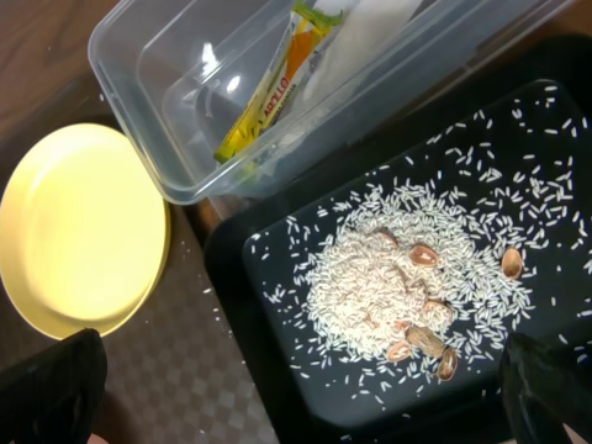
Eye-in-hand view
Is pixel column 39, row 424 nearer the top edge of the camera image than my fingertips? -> No.
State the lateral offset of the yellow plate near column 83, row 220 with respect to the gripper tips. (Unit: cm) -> Left 19.4 centimetres.
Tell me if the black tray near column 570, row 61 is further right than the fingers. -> Yes.
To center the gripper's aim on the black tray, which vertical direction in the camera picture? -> Up.
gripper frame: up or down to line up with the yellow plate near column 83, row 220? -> Down.
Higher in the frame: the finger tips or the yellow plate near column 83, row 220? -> The yellow plate near column 83, row 220.
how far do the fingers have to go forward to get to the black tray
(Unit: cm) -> About 18.9 centimetres.
